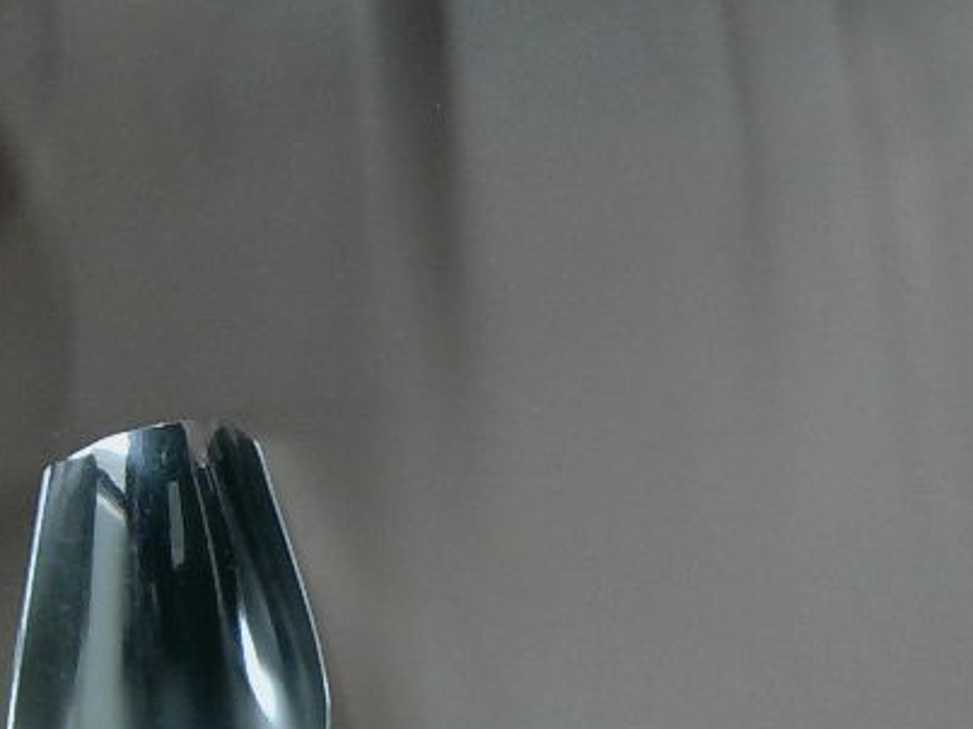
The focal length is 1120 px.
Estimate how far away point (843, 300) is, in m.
0.393
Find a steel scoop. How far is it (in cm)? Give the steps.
Location: (170, 684)
Endpoints: (14, 687), (326, 721)
Span in pixels = √((326 − 14)² + (721 − 687)²) = 314 px
Physical span ≈ 9.6 cm
Depth = focal length × physical span / span in pixels = 1120 × 9.6 / 314 = 34.2 cm
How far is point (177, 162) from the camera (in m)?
0.387
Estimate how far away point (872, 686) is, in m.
0.385
